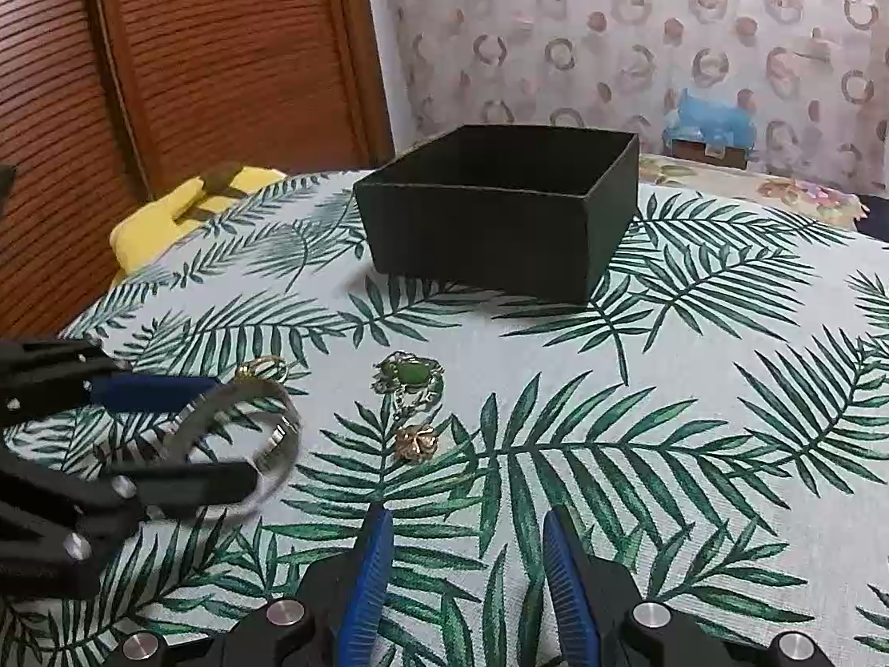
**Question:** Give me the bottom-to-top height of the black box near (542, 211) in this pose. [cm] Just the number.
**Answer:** 5.7

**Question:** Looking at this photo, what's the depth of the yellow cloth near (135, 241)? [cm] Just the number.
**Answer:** 56.1

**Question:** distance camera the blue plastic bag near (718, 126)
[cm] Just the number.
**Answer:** 156.5

